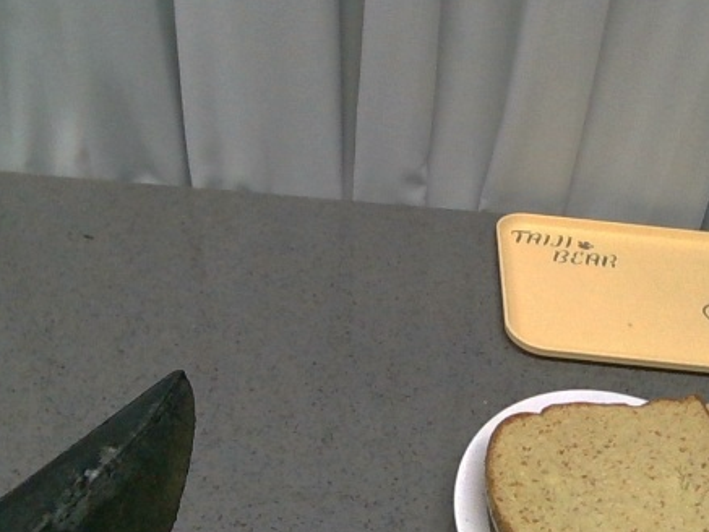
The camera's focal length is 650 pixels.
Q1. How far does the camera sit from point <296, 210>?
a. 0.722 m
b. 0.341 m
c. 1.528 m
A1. a

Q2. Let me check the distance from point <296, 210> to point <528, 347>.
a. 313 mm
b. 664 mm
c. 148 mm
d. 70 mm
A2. a

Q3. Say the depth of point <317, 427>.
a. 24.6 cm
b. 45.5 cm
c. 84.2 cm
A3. b

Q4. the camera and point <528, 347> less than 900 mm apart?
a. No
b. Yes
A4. b

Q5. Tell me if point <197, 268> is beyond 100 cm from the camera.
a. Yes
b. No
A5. b

